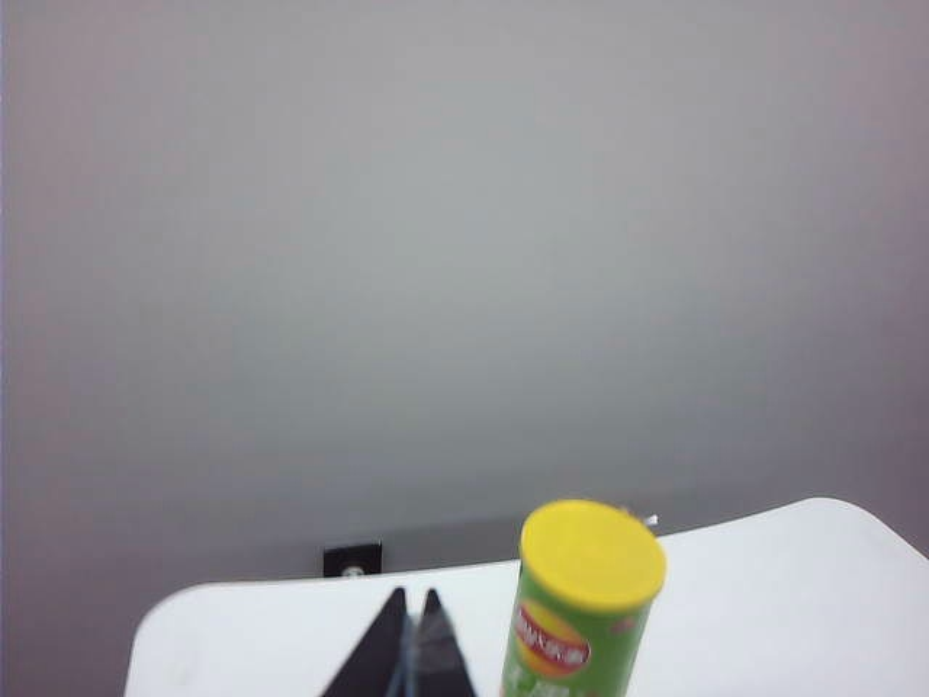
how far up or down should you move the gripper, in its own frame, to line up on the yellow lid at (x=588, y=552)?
Down: 16.5 cm
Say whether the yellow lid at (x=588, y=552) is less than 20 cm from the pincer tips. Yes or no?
No
